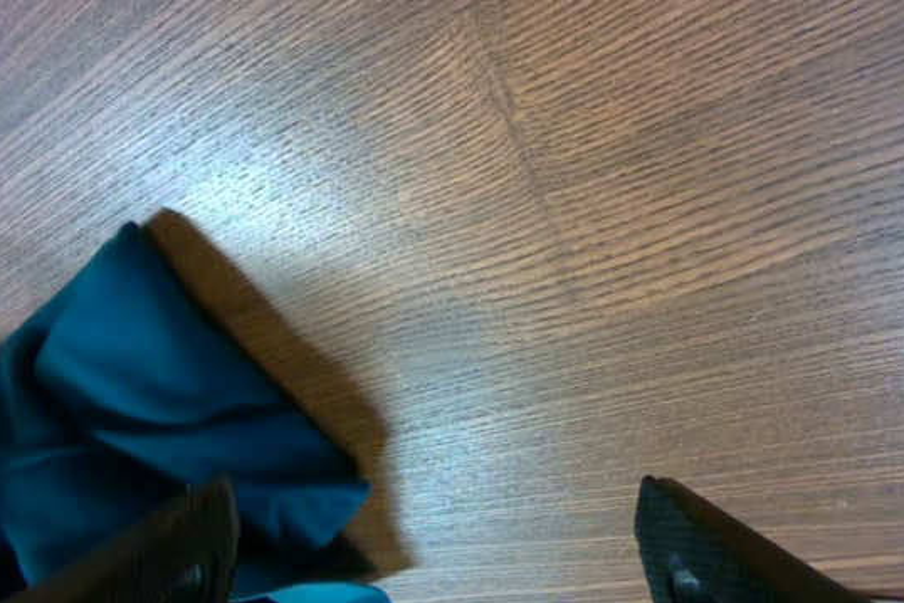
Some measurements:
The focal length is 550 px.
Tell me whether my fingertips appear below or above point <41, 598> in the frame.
The fingertips appear above point <41, 598> in the frame.
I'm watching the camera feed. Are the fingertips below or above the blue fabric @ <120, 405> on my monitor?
In the 2D image, the fingertips are below the blue fabric @ <120, 405>.
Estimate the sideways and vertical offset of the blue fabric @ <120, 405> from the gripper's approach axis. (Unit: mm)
Move the gripper 134mm to the left and 59mm down.
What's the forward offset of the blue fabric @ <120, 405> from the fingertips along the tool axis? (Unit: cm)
Something like 11.0cm.
